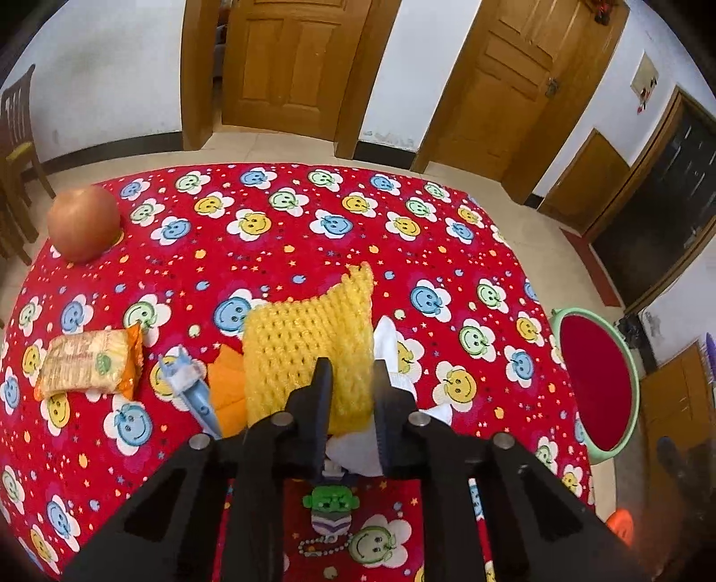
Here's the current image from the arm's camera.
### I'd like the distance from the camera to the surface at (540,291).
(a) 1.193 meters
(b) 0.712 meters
a

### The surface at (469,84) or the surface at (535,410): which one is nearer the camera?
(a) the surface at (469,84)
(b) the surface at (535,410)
b

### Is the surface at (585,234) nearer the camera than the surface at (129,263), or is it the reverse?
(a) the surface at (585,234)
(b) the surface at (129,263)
b

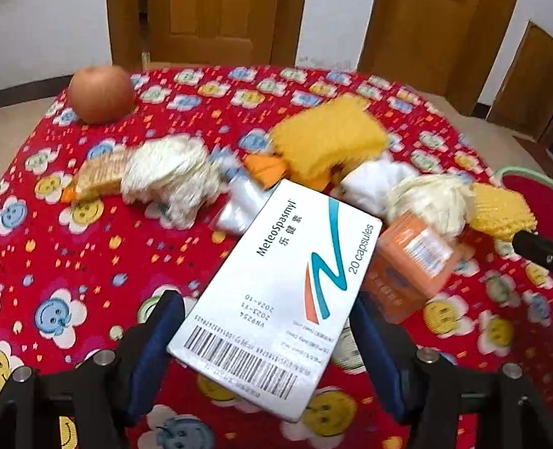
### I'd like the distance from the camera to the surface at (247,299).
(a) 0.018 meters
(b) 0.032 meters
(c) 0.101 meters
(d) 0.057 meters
c

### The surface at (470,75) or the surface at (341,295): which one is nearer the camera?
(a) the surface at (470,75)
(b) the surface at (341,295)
b

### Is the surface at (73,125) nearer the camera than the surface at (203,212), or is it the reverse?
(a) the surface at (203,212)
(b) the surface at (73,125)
a

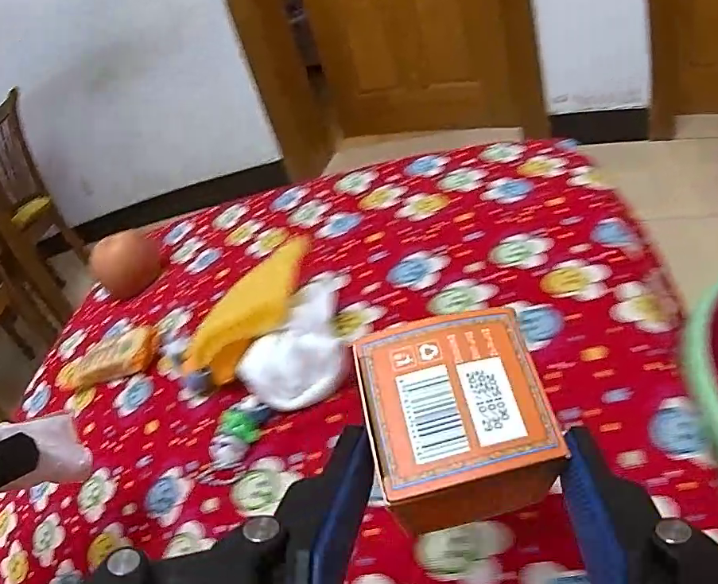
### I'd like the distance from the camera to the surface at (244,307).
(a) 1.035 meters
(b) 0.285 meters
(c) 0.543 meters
b

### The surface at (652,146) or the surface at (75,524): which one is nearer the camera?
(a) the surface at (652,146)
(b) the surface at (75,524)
b

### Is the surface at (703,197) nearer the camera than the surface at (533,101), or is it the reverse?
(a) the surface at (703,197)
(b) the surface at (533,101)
a

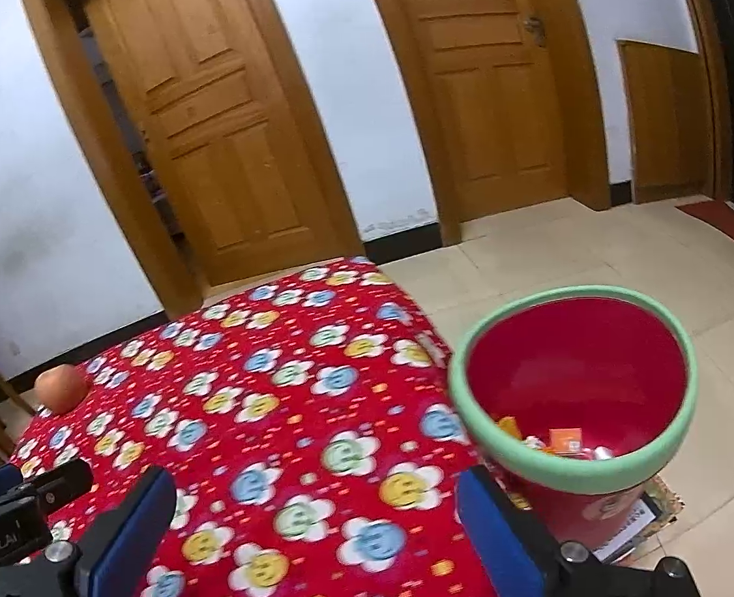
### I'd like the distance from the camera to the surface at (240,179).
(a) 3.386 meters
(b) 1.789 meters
b

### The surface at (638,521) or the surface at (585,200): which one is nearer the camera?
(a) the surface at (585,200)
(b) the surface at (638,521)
b

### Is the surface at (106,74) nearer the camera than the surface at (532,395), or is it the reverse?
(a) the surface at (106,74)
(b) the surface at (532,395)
b

